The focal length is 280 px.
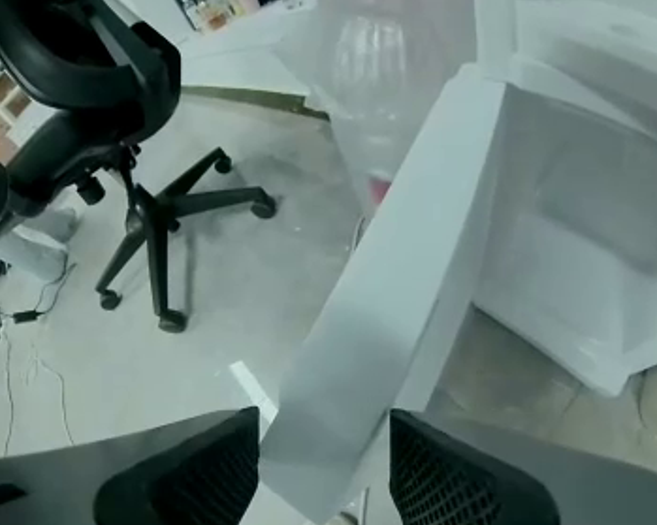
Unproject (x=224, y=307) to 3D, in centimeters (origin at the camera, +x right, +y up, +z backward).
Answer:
(-25.0, -10.8, -65.6)

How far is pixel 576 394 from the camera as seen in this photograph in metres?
0.329

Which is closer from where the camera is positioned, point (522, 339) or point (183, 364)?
point (522, 339)

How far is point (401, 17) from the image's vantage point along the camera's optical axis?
21.4cm

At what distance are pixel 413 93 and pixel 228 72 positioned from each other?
1.344m

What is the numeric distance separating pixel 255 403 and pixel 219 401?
89mm

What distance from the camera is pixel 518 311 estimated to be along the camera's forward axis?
0.392 metres

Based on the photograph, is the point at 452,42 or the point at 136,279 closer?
the point at 452,42

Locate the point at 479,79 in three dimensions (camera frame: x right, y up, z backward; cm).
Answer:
(11.0, 13.5, -17.5)

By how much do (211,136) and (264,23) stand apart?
0.622 m

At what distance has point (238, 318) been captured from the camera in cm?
62.4

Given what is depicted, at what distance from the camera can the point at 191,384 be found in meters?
0.572

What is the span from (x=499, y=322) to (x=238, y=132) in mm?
1205

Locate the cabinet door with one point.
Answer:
[384,270]

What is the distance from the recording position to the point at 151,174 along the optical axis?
1.294 m

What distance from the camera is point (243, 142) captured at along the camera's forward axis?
3.582 feet

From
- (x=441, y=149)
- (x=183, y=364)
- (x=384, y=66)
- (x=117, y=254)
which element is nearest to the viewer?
(x=441, y=149)

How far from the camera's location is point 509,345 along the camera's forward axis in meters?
0.401
